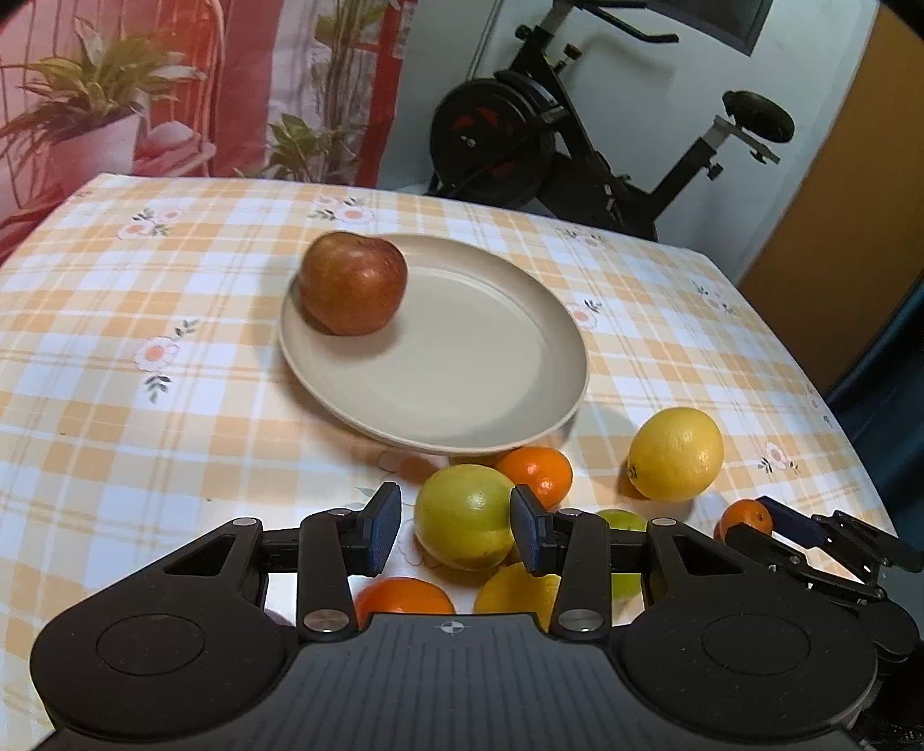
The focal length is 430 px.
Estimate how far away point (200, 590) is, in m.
0.061
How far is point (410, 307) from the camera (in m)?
0.296
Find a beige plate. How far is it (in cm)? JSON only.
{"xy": [479, 363], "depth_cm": 28.0}
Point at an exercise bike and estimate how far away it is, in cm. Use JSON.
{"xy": [495, 152], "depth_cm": 122.4}
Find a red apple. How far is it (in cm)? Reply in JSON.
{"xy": [351, 277], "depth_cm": 22.6}
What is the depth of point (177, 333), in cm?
23.9
